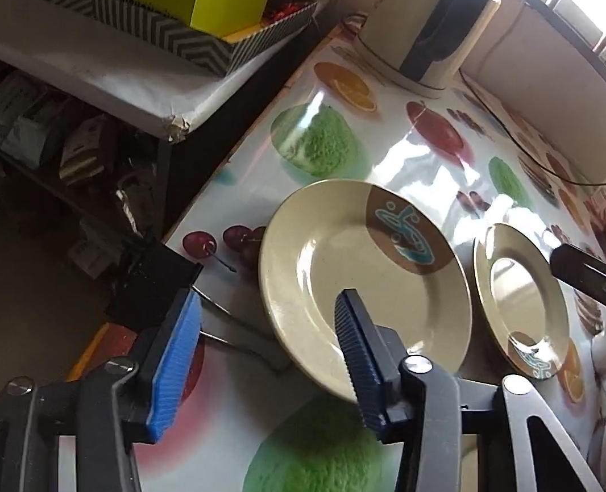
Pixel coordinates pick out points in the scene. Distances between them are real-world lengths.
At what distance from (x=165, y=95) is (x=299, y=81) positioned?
0.13m

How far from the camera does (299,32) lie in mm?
417

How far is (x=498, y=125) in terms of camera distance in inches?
19.04

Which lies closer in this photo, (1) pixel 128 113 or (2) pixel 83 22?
(1) pixel 128 113

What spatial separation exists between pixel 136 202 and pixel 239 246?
0.33 metres

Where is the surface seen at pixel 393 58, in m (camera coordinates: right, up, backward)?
(0.116, 0.223, -0.371)

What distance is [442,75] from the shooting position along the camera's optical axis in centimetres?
38.2

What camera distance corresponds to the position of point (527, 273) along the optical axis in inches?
11.23

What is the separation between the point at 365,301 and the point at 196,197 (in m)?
0.12

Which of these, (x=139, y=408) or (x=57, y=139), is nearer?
(x=139, y=408)

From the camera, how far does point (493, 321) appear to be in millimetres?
223

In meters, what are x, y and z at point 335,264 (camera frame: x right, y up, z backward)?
(0.019, -0.011, -0.208)

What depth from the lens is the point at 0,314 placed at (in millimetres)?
572

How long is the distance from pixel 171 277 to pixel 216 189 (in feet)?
0.22

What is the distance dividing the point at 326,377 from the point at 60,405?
0.12 meters

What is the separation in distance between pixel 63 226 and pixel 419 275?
854 millimetres

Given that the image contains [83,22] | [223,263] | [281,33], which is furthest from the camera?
[281,33]

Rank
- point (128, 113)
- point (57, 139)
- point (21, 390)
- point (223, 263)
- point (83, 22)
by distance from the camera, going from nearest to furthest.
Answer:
point (21, 390) → point (223, 263) → point (128, 113) → point (83, 22) → point (57, 139)

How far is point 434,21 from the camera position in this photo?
0.31 m

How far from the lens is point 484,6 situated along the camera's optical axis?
243 mm

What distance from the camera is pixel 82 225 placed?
62.7 cm

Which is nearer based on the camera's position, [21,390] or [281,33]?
[21,390]

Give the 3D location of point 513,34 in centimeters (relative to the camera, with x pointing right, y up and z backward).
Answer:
(40.6, 37.1, -47.2)
